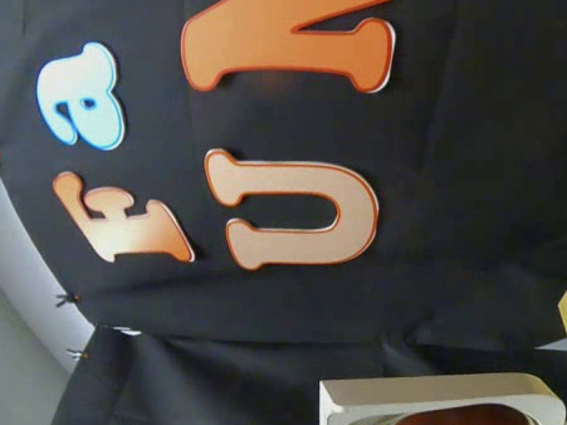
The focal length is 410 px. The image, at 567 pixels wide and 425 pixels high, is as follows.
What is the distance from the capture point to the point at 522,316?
756 mm

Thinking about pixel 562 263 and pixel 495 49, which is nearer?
pixel 495 49

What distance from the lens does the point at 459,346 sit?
2.696 feet

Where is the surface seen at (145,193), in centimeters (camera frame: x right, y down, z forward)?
(-27.9, -5.2, 77.8)

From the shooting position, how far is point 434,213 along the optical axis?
25.98 inches

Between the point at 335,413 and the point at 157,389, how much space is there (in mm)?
915

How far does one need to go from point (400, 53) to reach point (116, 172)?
56.9 centimetres

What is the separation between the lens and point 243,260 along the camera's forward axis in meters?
0.82

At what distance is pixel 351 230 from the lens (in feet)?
2.39

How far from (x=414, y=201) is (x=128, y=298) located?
0.73 meters

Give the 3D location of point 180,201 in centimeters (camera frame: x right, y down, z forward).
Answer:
(-20.2, -2.9, 77.3)

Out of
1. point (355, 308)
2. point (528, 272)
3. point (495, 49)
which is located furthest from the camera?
point (355, 308)

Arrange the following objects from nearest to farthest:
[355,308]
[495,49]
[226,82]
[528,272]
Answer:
[495,49]
[226,82]
[528,272]
[355,308]

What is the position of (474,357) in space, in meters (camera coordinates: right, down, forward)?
(0.435, 0.384, 0.811)

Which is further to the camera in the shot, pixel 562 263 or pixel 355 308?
pixel 355 308

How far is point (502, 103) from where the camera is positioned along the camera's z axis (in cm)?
49.9

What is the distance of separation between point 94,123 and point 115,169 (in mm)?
114

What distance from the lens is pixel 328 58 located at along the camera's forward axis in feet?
1.73

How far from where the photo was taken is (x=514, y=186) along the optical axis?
0.58 m

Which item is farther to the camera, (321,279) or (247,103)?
(321,279)

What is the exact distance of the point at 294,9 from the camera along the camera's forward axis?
0.49 meters

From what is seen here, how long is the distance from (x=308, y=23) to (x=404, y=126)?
8.83 inches

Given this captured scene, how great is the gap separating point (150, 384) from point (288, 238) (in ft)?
2.12
